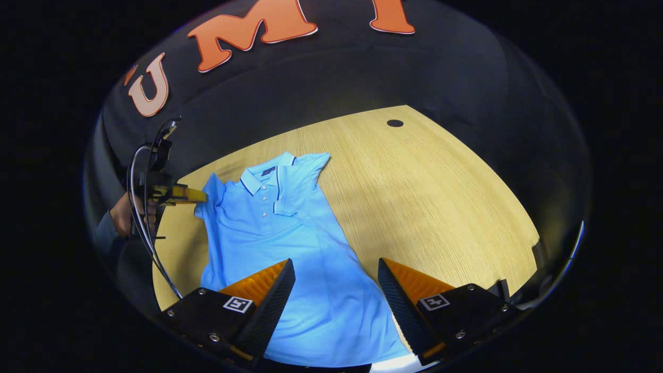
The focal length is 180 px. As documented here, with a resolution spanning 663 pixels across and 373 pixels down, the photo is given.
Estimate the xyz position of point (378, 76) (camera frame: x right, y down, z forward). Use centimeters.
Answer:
(14.7, -39.5, 41.7)

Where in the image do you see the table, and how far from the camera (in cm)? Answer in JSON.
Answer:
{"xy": [427, 195], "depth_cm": 28.6}

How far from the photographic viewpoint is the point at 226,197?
38.5 cm

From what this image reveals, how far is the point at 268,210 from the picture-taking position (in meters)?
0.330

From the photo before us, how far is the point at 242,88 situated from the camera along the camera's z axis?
1.206 feet

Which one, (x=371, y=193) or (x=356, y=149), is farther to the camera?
(x=356, y=149)

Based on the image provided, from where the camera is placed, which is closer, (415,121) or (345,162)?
(345,162)

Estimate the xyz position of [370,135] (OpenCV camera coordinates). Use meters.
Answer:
(0.110, -0.166, 0.456)

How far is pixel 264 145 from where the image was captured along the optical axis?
537 mm

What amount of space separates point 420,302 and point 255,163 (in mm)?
517

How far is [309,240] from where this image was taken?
10.73 inches

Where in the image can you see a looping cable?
(145, 233)

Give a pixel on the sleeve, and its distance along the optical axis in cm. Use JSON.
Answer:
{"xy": [212, 193], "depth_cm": 36.4}

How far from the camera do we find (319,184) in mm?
360

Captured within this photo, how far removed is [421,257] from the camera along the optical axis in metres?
0.214

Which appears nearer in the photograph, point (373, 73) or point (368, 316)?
point (368, 316)

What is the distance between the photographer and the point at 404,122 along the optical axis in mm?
472

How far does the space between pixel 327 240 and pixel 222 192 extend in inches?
12.80

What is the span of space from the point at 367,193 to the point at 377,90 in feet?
1.353

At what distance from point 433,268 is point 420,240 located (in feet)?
0.194
